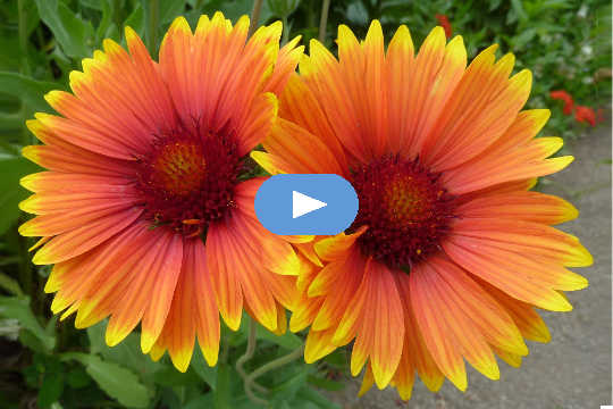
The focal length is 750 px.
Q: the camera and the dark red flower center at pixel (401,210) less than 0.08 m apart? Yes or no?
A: No
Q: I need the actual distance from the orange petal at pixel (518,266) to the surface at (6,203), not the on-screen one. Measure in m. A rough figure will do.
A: 0.15 m
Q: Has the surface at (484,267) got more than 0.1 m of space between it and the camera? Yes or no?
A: Yes
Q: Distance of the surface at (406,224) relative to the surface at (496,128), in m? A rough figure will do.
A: 0.03 m
